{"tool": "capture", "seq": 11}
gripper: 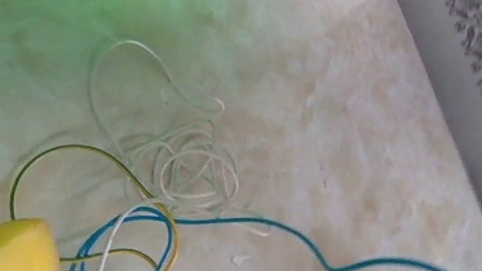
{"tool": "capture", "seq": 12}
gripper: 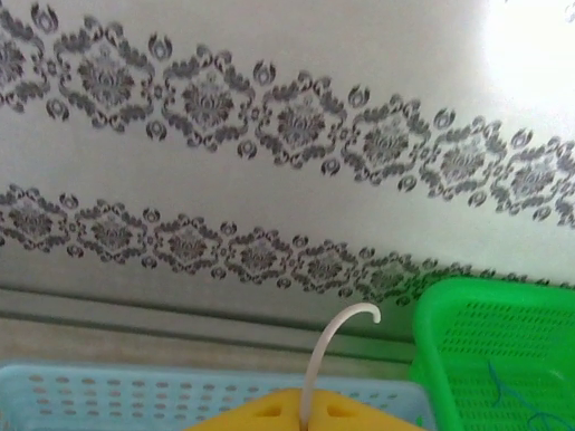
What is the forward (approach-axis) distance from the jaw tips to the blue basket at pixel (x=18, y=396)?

About 13.1 cm

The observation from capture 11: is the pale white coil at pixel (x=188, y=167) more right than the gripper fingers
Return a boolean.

False

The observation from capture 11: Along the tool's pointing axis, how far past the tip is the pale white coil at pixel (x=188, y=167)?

About 15.9 cm

